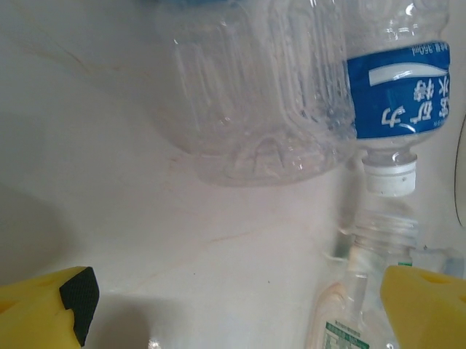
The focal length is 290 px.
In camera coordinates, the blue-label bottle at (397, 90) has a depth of 5.9 inches.
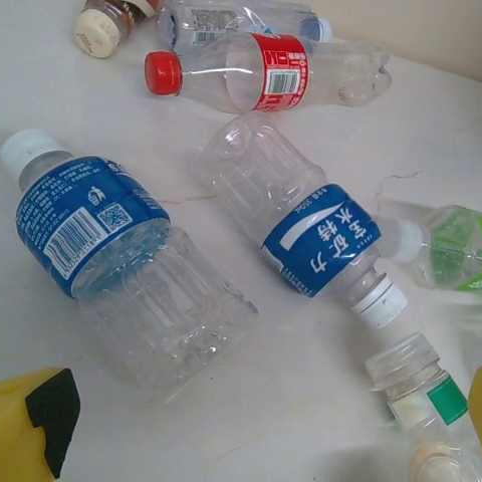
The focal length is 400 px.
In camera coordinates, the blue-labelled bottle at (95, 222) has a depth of 7.0 inches.
